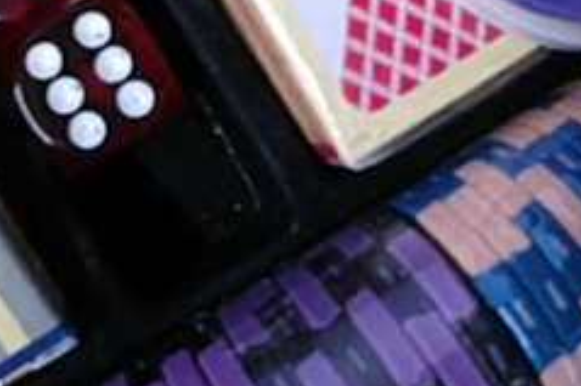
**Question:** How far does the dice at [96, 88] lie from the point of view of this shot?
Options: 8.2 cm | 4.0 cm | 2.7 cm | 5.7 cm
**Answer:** 8.2 cm

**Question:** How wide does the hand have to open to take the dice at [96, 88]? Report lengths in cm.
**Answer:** 1.5 cm.

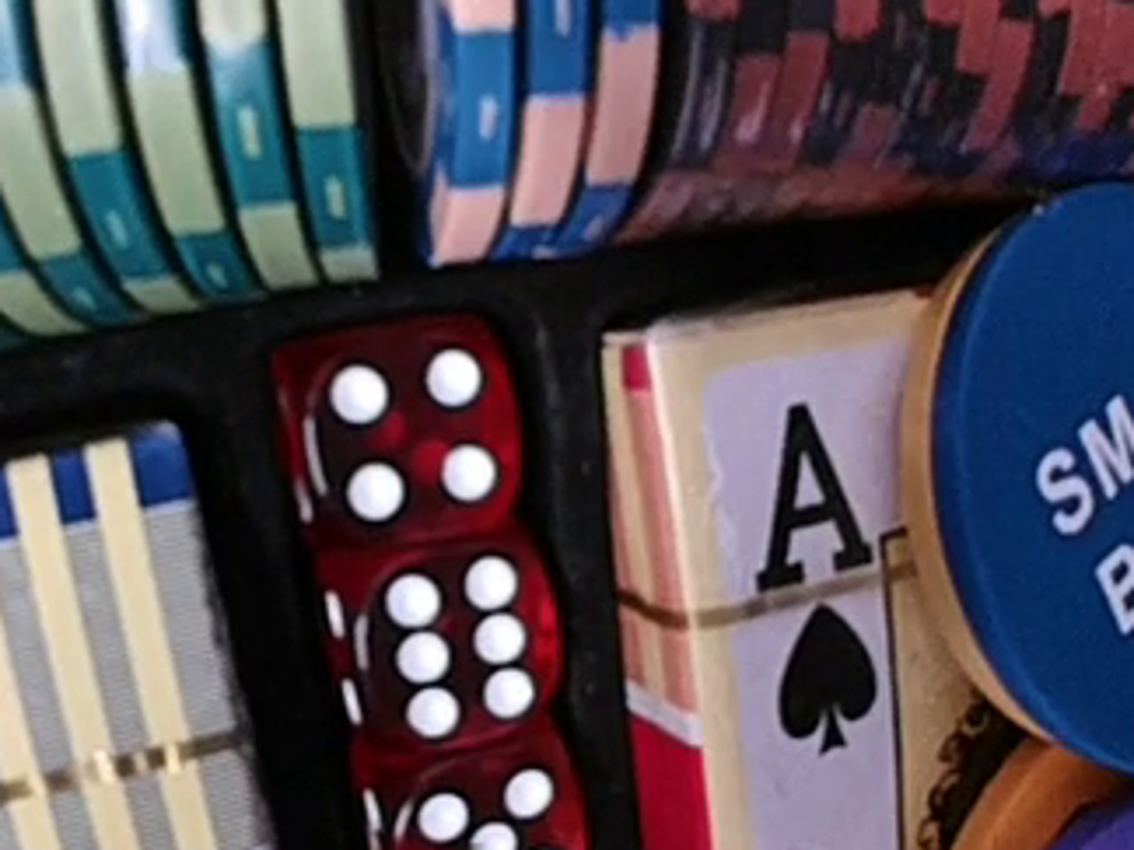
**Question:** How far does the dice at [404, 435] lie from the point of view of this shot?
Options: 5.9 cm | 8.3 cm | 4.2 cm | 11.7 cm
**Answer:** 8.3 cm

